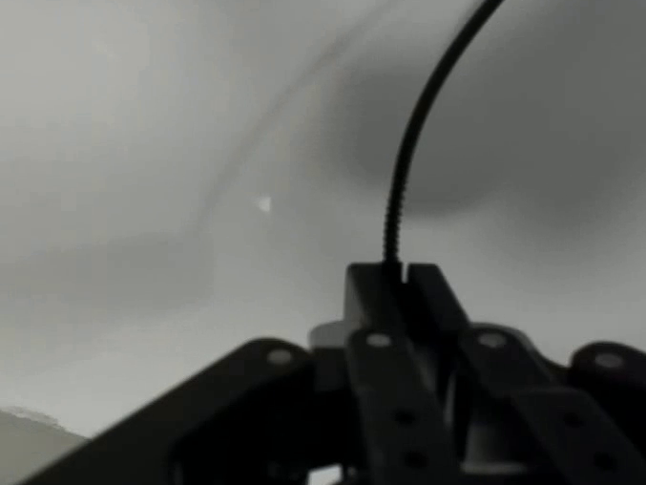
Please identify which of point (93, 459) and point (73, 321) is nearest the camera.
point (93, 459)

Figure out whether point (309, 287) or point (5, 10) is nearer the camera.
point (5, 10)

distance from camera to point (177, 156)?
about 7.9 in

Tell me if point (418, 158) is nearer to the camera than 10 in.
yes

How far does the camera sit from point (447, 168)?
about 8.7 in

